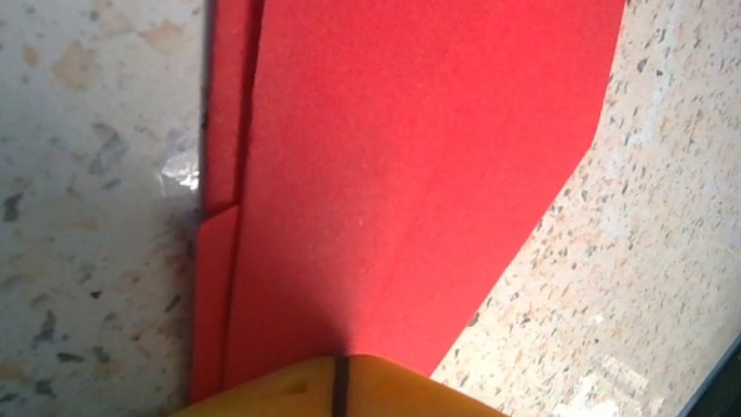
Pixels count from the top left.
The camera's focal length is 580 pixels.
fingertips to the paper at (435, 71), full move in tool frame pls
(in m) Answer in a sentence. In gripper coordinates, the offset from the fingertips to the paper at (435, 71) is 0.014 metres right, 0.048 metres up and 0.015 metres forward.
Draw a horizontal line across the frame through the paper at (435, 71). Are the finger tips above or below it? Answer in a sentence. In the frame, the finger tips are below the paper at (435, 71).
